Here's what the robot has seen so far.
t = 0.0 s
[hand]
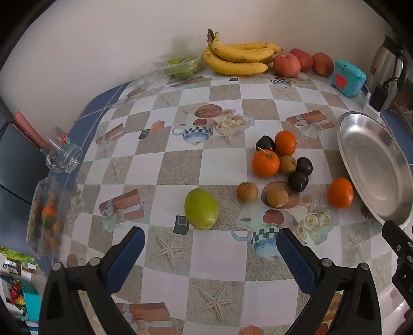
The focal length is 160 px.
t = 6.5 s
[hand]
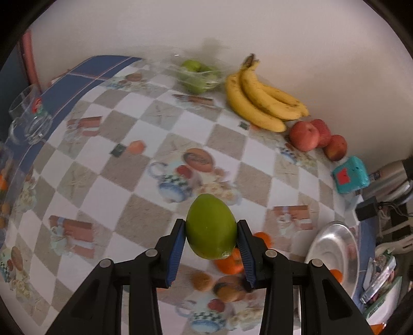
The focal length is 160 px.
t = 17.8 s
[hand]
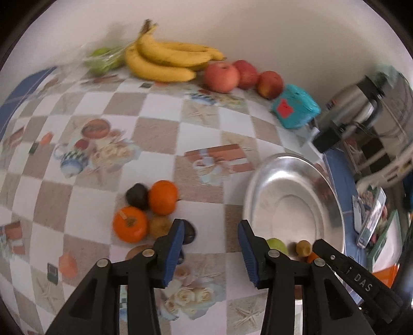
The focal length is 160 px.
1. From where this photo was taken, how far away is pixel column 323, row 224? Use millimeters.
approx. 237 mm
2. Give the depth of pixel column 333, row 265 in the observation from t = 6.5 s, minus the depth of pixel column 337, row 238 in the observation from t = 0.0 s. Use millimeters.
83 mm
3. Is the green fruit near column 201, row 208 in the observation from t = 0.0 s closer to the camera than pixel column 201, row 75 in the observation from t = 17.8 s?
yes
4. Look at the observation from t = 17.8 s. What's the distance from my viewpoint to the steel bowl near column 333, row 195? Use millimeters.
approx. 237 mm
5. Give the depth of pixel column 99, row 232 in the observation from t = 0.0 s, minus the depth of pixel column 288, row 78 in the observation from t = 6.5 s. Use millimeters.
-98 mm
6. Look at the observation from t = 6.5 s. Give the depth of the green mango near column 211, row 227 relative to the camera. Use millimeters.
approx. 102 mm
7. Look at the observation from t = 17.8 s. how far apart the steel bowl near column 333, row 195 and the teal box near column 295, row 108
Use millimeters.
approx. 192 mm
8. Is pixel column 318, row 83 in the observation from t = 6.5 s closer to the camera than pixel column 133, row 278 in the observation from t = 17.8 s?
no
